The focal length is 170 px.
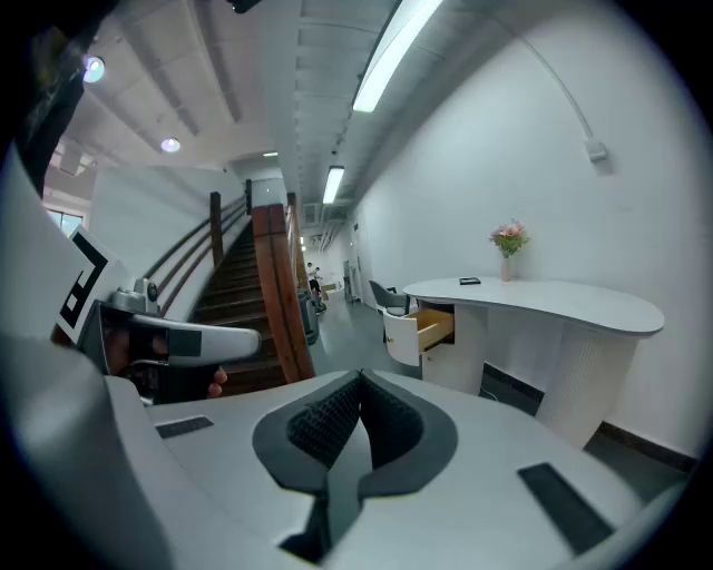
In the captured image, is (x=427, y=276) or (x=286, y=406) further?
(x=427, y=276)

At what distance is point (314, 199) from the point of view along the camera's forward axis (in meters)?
3.431

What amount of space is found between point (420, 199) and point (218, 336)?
5.974 ft

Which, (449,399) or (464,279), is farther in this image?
(464,279)

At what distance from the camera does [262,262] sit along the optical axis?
0.762m

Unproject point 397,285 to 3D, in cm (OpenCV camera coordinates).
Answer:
(50.5, 1.6, 231.2)

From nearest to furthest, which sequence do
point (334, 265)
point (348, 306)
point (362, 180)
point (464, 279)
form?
point (464, 279)
point (362, 180)
point (348, 306)
point (334, 265)

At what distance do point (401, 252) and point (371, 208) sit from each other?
3.740ft

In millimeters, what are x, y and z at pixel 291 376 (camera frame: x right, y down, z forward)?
(-391, 522, 845)

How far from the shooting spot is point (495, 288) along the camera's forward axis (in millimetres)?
683

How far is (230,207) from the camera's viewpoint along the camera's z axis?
299.5 centimetres

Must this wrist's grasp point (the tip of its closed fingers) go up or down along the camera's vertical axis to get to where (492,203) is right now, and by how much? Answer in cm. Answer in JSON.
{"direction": "up", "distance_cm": 57.1}

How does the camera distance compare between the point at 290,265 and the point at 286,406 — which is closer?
the point at 286,406

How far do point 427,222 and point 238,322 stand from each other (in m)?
2.307

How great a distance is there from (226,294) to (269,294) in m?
1.787

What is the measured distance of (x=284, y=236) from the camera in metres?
0.790

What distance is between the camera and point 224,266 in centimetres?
237.0

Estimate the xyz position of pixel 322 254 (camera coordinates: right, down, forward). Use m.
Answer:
(-1.126, -0.887, 4.869)

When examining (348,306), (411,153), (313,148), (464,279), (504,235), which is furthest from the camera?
(348,306)

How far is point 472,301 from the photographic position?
59.6 centimetres

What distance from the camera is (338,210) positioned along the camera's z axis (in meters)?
4.156

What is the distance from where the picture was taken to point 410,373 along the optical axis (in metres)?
1.339

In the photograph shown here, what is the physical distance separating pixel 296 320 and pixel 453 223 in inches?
52.06

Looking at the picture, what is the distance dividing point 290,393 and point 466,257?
4.580ft

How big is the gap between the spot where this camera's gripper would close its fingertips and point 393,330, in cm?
68.8

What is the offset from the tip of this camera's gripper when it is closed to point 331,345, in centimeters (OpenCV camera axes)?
(-38.3, 76.3, 205.1)

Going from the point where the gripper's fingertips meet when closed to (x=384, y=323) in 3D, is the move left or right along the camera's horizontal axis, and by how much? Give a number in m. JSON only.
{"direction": "right", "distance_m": 0.129}
